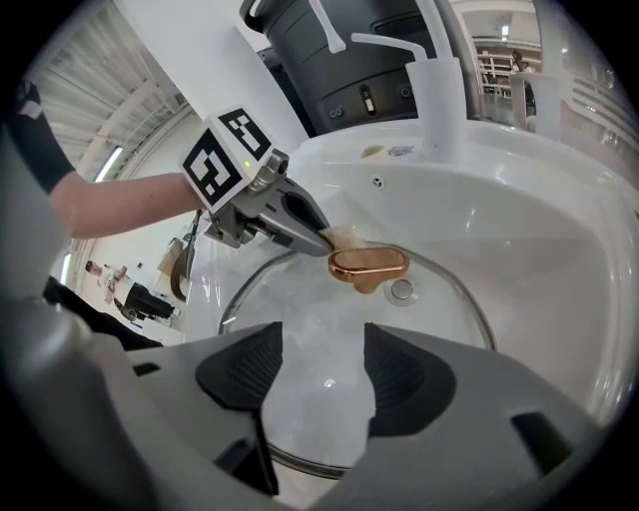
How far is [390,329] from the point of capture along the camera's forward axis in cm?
7.5

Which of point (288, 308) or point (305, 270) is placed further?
point (305, 270)

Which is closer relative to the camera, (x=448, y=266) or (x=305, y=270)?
(x=448, y=266)

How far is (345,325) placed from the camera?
235 millimetres

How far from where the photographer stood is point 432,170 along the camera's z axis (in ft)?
0.465

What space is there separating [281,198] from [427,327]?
273 millimetres

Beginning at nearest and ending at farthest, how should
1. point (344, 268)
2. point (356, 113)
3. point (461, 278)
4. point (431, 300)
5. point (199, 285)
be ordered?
point (344, 268) → point (461, 278) → point (431, 300) → point (199, 285) → point (356, 113)

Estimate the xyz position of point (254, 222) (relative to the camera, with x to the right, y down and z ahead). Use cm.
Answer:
(-7.5, -3.1, 15.3)

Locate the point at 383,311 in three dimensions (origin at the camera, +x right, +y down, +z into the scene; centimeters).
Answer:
(10.1, 10.1, 23.0)

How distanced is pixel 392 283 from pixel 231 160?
0.280 meters

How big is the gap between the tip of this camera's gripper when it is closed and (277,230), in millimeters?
98

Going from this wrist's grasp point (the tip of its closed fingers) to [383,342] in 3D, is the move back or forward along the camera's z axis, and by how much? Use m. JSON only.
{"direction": "back", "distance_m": 0.039}

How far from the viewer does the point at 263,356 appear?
7.0 cm

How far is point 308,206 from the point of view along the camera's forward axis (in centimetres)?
19.8

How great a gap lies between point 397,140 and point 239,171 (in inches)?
10.10

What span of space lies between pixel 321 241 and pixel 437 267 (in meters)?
0.192

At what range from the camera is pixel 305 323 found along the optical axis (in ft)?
0.835

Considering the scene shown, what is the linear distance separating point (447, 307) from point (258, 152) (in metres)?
0.311

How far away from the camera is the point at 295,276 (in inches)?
12.07

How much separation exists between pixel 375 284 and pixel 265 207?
0.131 meters

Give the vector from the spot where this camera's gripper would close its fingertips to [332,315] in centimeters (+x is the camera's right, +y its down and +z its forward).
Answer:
(2.4, 6.1, 14.5)

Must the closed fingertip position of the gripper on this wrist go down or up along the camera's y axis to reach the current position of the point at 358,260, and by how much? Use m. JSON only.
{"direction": "up", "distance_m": 0.044}

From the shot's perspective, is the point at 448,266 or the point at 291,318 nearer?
the point at 448,266

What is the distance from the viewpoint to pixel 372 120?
0.342m

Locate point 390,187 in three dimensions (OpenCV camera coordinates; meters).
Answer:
(0.104, -0.098, 0.210)

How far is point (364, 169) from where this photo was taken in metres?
0.227

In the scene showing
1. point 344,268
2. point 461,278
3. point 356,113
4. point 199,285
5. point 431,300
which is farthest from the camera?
point 356,113
